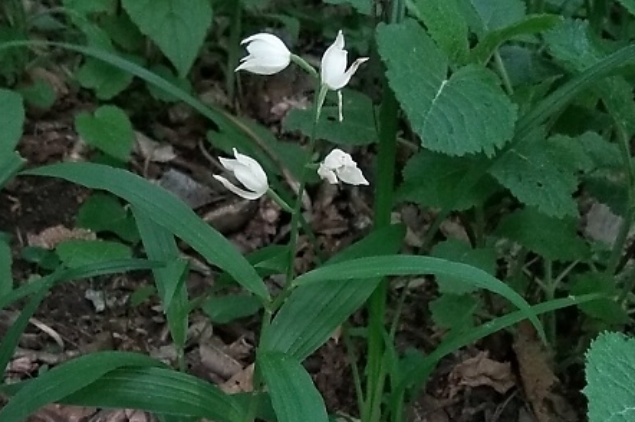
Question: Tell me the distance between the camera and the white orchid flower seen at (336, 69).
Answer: 477 mm

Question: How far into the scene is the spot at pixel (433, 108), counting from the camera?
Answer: 540 mm

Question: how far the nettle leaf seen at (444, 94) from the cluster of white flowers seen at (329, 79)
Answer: 90 mm

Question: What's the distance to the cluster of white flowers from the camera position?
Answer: 479 mm

